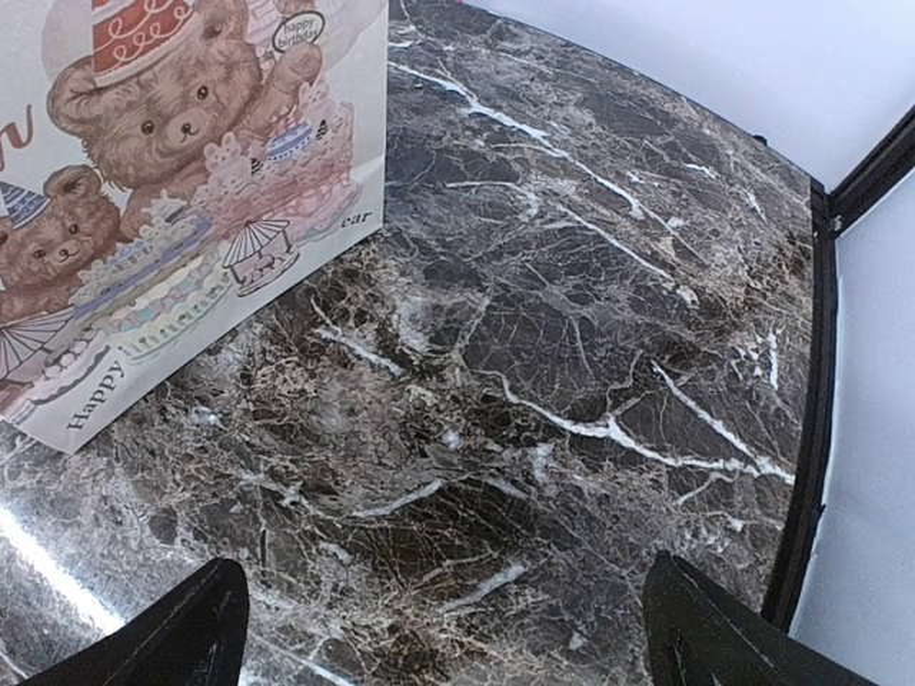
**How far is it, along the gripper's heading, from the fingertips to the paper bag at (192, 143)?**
Estimated 3 in.

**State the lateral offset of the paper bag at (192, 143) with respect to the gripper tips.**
I'd say 3 in to the left.

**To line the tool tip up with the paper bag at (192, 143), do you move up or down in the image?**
Shift up.

